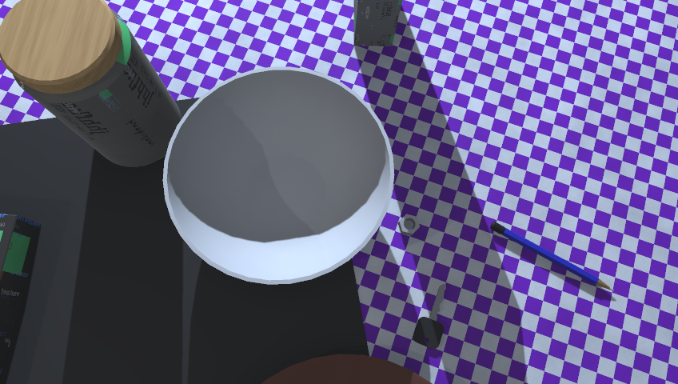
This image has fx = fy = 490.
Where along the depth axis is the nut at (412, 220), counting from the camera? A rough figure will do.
Estimated at 17 inches.
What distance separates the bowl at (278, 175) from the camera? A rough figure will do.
Close to 17 inches.
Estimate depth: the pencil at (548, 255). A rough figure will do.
It's roughly 17 inches from the lens.
